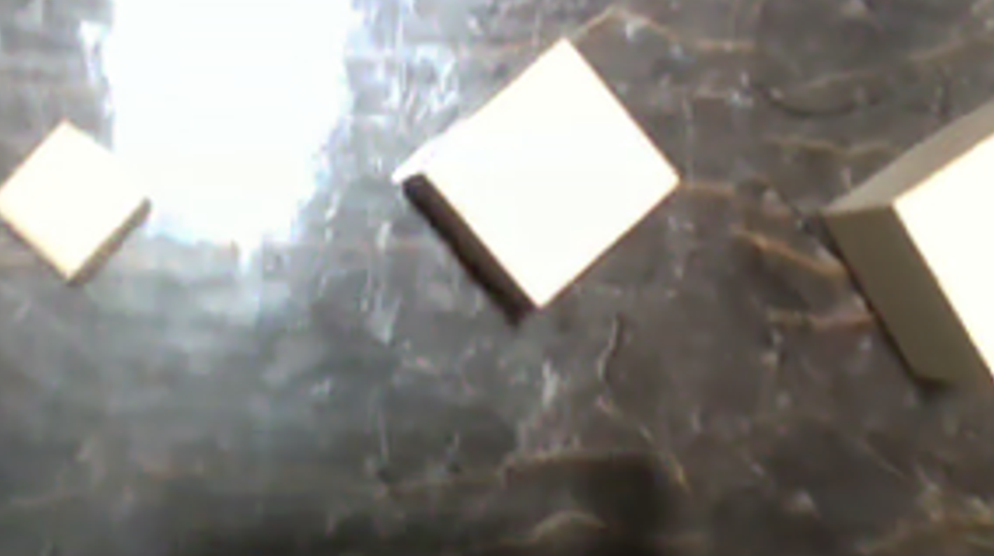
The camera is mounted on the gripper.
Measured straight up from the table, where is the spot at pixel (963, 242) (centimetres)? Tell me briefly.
It's 5.8 cm up.
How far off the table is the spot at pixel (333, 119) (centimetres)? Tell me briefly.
It's 0.0 cm up.
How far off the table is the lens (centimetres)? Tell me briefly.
The camera is at 47.0 cm.
